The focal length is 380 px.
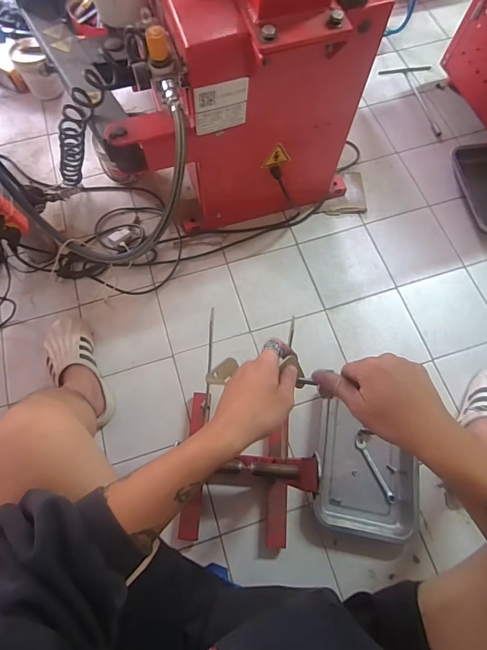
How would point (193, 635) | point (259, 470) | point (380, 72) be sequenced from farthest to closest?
point (380, 72)
point (259, 470)
point (193, 635)

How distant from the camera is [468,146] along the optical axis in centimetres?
120.9

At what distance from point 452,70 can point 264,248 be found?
3.005 feet

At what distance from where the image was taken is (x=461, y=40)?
1.194 m

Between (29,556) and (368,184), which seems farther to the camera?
(368,184)

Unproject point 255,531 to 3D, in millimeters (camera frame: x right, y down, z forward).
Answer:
(24, 446, 869)

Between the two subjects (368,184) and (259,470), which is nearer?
(259,470)

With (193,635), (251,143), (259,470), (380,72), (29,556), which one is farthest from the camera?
(380,72)

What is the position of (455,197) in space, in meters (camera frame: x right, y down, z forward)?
(0.633, -0.383, 1.161)

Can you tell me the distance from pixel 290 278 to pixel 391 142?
0.619 metres

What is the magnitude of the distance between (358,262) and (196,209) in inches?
18.78

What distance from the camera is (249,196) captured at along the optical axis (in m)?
0.991

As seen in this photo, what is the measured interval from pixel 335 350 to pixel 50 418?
0.732 m

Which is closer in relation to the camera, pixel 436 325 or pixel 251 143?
pixel 251 143

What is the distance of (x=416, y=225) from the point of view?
45.01 inches

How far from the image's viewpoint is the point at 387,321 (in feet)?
3.329

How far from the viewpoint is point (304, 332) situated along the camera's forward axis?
101.4 centimetres

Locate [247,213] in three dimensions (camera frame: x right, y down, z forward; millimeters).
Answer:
(12, -310, 1052)

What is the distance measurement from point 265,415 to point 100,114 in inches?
28.15

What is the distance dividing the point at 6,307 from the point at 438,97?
5.102 feet

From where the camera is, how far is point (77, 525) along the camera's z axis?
321 mm

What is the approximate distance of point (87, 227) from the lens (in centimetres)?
110.2

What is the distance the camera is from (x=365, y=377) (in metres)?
0.405
